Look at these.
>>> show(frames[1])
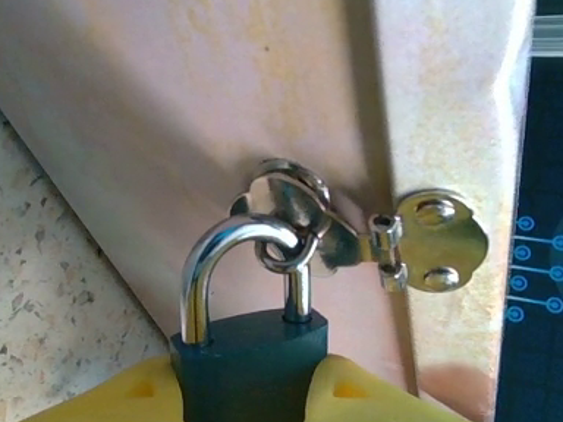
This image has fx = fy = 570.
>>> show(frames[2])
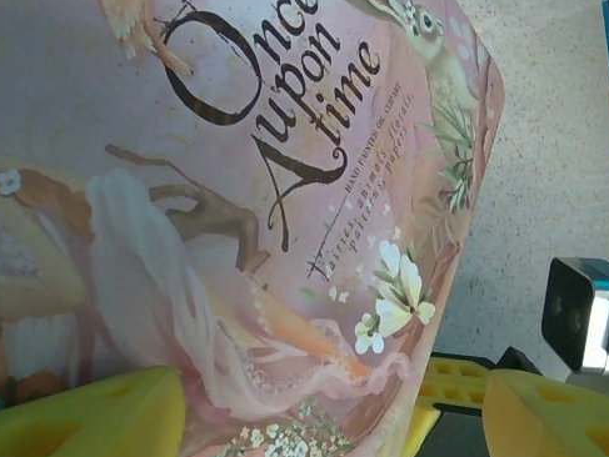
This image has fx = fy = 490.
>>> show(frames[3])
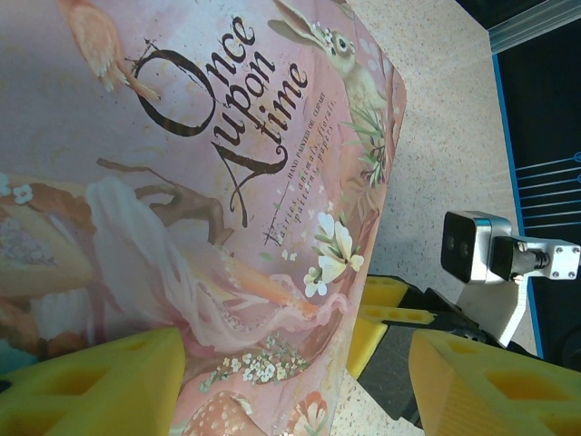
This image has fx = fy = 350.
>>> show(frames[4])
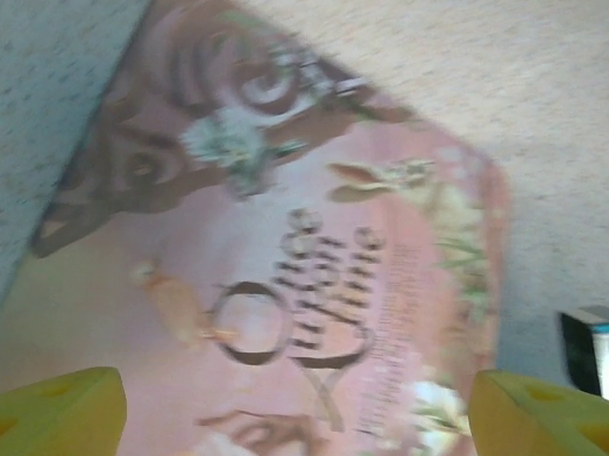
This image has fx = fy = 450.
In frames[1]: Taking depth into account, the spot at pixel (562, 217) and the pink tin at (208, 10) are 72 cm apart.
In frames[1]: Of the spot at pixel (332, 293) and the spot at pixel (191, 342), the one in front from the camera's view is the spot at pixel (191, 342).
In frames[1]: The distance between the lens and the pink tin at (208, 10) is 7 cm.
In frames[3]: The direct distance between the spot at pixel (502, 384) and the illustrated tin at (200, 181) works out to 9 cm.
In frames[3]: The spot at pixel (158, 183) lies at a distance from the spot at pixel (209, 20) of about 6 cm.
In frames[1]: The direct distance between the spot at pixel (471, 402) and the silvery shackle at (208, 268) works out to 7 cm.
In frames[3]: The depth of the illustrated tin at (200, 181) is 11 cm.
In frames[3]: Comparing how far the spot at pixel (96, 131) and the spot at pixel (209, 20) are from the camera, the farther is the spot at pixel (209, 20).
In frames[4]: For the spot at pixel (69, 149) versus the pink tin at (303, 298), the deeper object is the spot at pixel (69, 149).
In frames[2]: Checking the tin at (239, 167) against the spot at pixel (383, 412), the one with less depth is the tin at (239, 167).
